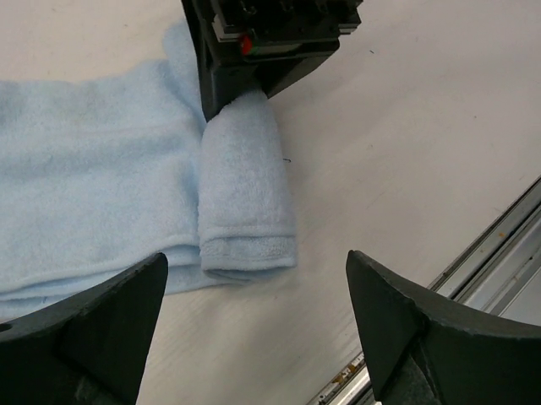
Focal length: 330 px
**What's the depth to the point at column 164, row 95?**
24.3 cm

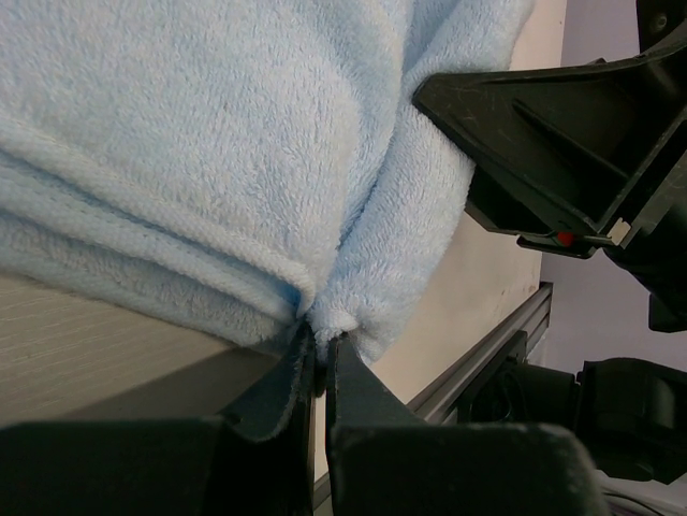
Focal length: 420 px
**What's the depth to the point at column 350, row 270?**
13.6 cm

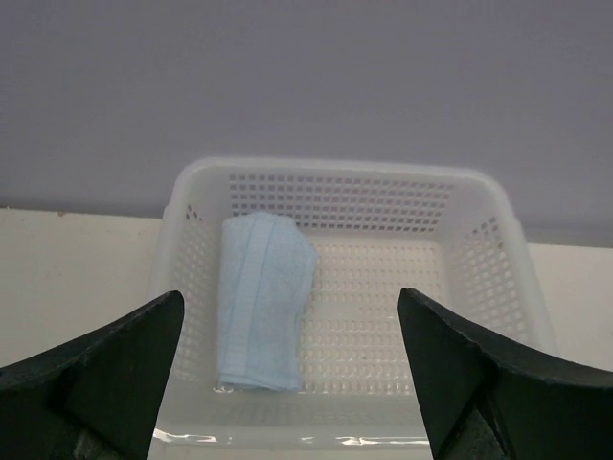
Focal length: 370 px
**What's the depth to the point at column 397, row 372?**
38.9 cm

